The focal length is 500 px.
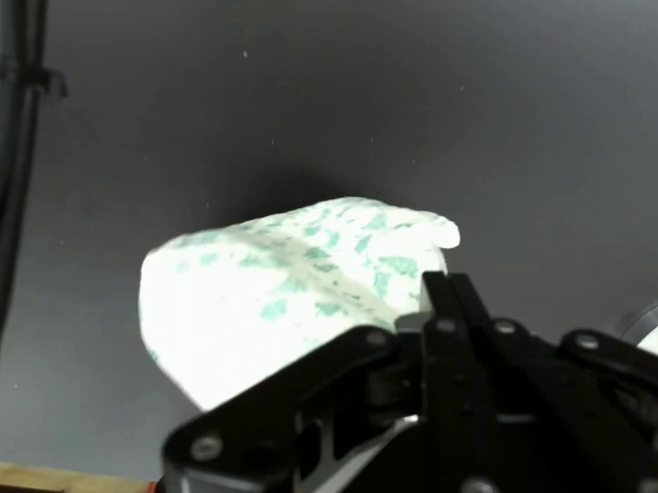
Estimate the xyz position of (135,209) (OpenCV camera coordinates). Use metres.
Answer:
(-0.145, -0.028, 0.387)

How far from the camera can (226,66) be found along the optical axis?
1.075 feet

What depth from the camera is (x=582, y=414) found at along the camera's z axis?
0.284 ft

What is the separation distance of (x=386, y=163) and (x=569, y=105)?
0.435ft

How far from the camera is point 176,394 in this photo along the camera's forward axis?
50.1cm

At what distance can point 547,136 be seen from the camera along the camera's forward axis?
0.355 meters

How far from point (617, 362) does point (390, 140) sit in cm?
26.8

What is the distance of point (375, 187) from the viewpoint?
1.238ft

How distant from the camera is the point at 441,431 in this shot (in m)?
0.082

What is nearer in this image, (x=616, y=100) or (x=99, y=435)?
(x=616, y=100)

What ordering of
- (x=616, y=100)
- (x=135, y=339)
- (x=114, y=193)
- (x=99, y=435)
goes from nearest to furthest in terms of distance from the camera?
(x=616, y=100)
(x=114, y=193)
(x=135, y=339)
(x=99, y=435)

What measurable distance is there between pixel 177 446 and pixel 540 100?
335 mm

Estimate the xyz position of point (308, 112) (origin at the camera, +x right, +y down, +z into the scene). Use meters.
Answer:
(-0.013, -0.092, 0.345)

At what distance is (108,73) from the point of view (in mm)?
330

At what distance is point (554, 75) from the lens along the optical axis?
0.331 m

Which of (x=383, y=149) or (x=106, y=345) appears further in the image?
(x=106, y=345)

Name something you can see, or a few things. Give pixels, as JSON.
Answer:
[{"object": "cloth", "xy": [286, 287]}]

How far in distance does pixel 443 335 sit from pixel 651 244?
0.378 m
